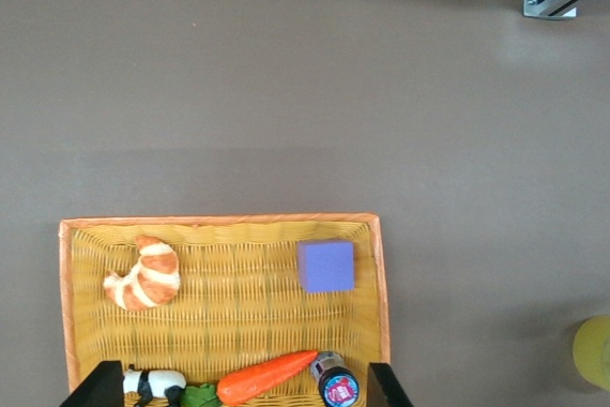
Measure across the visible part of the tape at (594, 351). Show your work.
Physical span ≈ 9.6 cm
Edge pixels: (590, 317), (590, 383)
Span in the image = 383 - 317 = 66 px
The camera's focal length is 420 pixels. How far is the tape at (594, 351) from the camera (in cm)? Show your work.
Depth = focal length · physical span / span in the image = 420 · 9.6 / 66 = 61.1 cm
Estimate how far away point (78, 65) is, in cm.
55.6
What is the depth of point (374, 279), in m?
0.533
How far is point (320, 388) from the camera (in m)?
0.505
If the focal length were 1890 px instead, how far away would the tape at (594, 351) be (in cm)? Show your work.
Depth = focal length · physical span / span in the image = 1890 · 9.6 / 66 = 274.9 cm
